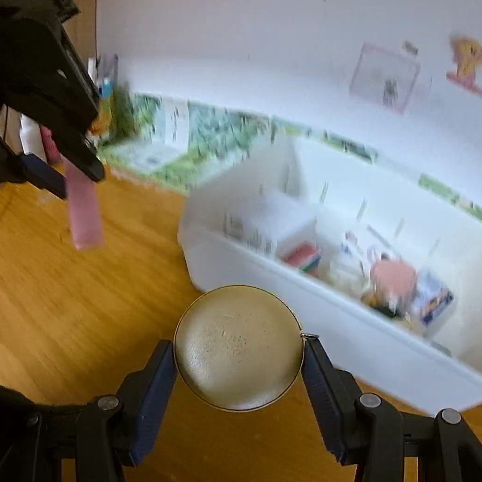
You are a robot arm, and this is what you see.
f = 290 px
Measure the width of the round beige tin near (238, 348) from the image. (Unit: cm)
5.3 centimeters

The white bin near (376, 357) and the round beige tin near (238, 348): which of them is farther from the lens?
the white bin

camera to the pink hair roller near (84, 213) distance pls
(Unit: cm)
17.5 centimeters

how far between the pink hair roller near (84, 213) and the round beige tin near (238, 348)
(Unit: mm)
143 millimeters

